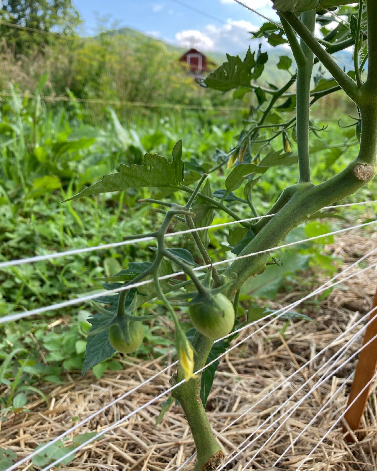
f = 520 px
(1) Could you figure out which of the green tomato seen at (213, 317) and the hairy green stem seen at (305, 99) is farther away?
Solution: The hairy green stem
(2) Can I get the width of the green tomato seen at (213, 317) in meters?
Solution: 0.026 meters
(3) To pick up the hairy green stem seen at (305, 99), how wide is it across in meters?
Solution: 0.011 meters
